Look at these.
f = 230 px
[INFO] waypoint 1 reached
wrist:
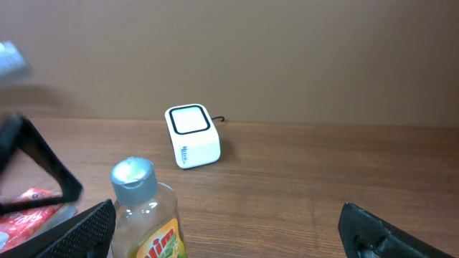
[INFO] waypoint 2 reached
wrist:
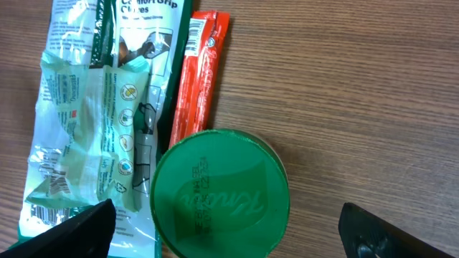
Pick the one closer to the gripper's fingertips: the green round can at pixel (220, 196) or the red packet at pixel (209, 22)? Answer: green round can
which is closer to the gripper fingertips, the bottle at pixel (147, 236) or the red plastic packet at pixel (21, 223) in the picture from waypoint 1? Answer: bottle
